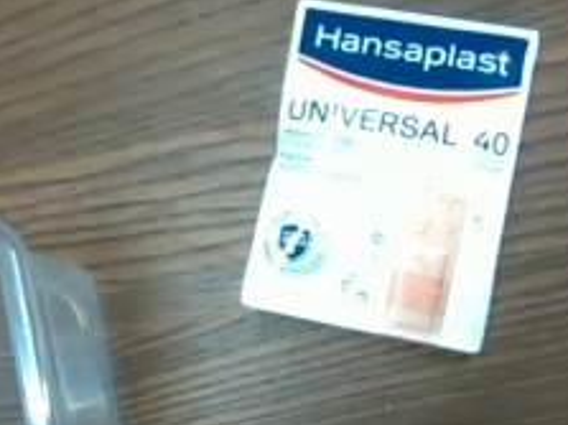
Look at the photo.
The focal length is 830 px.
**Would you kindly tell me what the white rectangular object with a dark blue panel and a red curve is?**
A box of plasters

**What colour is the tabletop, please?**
Brown

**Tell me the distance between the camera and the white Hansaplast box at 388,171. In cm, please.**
27.4

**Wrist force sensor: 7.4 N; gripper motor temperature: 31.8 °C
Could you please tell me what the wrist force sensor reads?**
7.4 N

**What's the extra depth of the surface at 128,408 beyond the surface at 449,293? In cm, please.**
4.3

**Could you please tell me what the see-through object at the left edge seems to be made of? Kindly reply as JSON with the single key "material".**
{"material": "clear plastic"}

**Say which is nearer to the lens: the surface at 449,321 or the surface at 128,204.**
surface at 449,321

